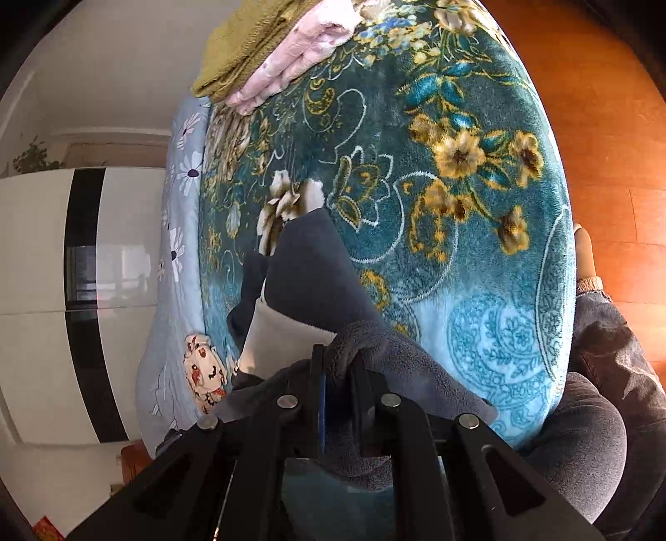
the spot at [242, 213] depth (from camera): 42.0 cm
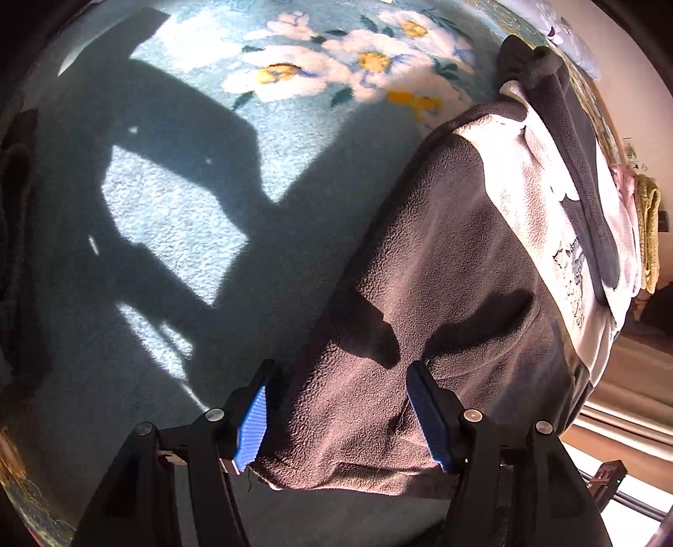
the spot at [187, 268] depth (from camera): 9.7 cm
